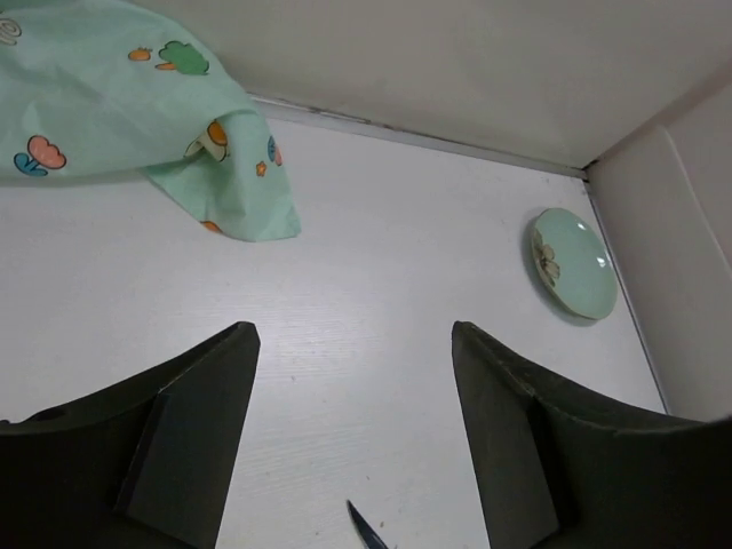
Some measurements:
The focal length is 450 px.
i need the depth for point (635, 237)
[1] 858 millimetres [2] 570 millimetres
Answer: 1
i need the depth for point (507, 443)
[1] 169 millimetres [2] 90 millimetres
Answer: 2
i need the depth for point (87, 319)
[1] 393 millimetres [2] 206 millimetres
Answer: 1
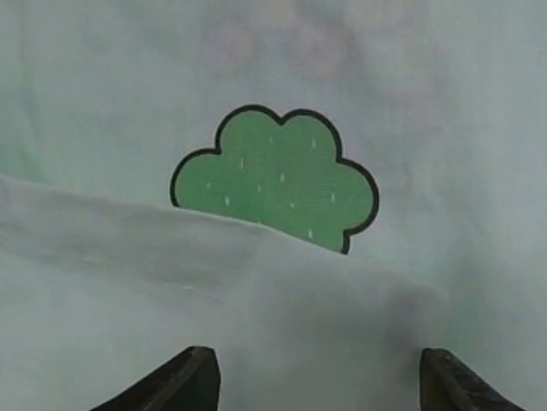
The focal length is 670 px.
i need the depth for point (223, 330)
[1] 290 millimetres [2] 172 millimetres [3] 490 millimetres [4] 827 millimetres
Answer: 2
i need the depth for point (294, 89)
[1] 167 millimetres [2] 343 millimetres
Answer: 1
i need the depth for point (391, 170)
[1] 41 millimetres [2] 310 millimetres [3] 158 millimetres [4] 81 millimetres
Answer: 3
